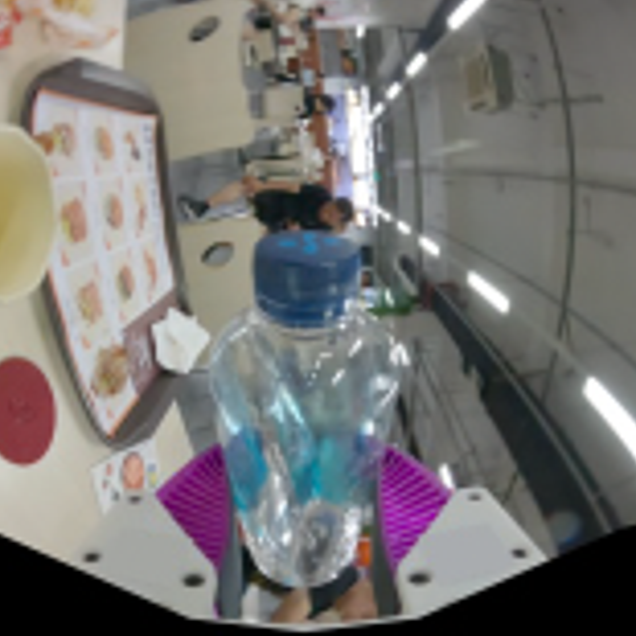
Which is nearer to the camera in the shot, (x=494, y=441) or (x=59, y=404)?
(x=59, y=404)

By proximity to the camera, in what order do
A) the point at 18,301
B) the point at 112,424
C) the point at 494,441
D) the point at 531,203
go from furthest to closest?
the point at 494,441, the point at 531,203, the point at 112,424, the point at 18,301

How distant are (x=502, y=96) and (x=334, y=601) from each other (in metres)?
4.580

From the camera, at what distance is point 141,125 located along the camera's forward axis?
0.404 metres

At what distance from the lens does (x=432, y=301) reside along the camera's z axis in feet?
22.652

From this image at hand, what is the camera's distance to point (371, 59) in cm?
606.7

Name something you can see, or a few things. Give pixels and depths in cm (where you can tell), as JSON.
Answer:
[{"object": "clear plastic water bottle", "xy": [301, 404]}, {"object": "brown tray", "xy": [104, 211], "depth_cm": 33.9}, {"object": "red coaster-like disc", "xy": [22, 404], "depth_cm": 21.1}]

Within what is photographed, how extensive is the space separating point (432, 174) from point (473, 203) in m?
1.853

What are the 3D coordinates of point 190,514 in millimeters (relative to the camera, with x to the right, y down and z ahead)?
(-35, 55, 84)

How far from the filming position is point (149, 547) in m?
0.066

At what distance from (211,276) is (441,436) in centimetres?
696.5

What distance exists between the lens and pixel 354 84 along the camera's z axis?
634.6 cm

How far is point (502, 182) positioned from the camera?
4.078 meters

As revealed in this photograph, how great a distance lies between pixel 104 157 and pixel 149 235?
0.141 metres

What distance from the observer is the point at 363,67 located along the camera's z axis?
6178 millimetres

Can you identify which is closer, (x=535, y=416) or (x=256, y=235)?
(x=256, y=235)

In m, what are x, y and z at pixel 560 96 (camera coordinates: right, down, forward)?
(2.521, -2.225, 2.443)

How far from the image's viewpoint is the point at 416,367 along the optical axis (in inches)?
317.57
